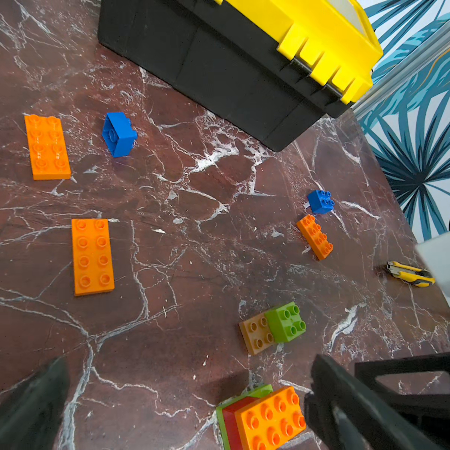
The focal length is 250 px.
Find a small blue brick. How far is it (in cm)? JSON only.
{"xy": [119, 133], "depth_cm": 26.4}
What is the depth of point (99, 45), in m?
0.348
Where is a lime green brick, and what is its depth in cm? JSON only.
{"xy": [286, 324], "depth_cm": 27.0}
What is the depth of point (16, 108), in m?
0.256
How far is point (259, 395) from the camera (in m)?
0.240
